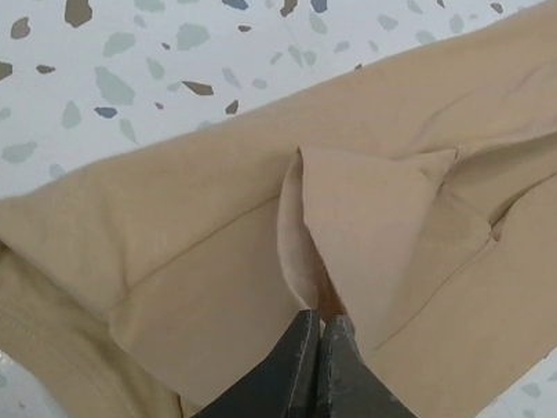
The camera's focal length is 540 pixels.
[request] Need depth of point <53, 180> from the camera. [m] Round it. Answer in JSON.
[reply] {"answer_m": 0.30}
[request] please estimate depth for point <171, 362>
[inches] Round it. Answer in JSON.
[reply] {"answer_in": 11}
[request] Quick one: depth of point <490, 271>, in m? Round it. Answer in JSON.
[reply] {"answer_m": 0.35}
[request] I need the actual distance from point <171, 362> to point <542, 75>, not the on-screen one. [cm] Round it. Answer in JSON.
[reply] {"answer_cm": 34}
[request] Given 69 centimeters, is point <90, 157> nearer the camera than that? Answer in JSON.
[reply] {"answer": true}
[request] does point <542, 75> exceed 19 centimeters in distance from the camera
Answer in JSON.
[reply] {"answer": true}
